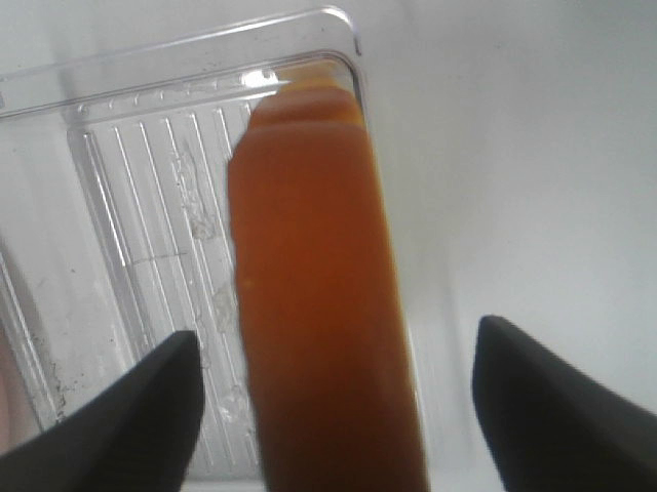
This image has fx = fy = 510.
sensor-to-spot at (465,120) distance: 189 millimetres
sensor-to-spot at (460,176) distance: 195 millimetres
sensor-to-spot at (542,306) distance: 204 millimetres
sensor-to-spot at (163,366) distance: 98 millimetres
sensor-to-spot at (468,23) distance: 180 millimetres
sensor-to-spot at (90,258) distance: 223 millimetres
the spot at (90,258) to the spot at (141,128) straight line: 63 millimetres
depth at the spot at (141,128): 204 millimetres
